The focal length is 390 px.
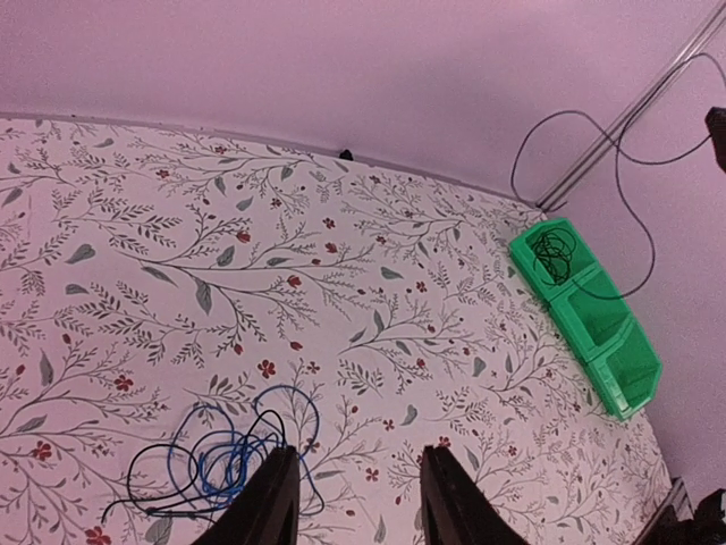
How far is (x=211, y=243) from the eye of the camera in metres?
0.38

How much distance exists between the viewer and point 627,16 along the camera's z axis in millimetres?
465

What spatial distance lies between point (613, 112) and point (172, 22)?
842mm

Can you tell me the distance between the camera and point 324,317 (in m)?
0.40

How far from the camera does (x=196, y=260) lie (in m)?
0.36

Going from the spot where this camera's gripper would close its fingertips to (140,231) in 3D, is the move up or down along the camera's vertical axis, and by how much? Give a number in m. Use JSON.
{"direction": "up", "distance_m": 0.088}

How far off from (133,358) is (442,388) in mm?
316

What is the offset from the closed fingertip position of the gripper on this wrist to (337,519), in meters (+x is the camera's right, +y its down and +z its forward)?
(-0.019, 0.159, 0.183)

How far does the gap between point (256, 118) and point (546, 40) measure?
47.4 cm

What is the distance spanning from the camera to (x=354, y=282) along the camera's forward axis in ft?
1.46

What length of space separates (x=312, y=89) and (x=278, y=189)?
157 mm

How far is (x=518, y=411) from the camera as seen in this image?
442 mm

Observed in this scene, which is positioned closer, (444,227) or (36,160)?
(36,160)

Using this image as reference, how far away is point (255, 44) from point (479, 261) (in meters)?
0.45

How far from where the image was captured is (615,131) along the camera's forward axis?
714mm

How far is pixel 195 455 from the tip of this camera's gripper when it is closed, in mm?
229

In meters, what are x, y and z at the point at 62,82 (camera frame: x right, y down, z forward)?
(-0.380, -0.237, 0.356)

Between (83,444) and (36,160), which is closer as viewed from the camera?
(83,444)

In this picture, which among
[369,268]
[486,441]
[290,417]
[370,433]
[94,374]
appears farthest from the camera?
[369,268]

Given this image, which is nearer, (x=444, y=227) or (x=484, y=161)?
(x=444, y=227)

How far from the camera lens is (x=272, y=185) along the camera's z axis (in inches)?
18.66

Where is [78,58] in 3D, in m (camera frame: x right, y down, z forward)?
(-0.345, -0.257, 0.341)

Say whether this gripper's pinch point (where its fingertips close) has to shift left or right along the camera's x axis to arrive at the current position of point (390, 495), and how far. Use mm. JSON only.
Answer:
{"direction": "right", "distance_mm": 28}

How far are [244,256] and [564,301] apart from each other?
487 mm

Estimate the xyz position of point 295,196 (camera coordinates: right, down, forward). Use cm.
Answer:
(-8.1, -8.9, 48.1)

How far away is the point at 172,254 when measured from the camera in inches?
13.87

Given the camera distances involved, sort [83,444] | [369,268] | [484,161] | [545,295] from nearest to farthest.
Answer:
[83,444] → [369,268] → [545,295] → [484,161]
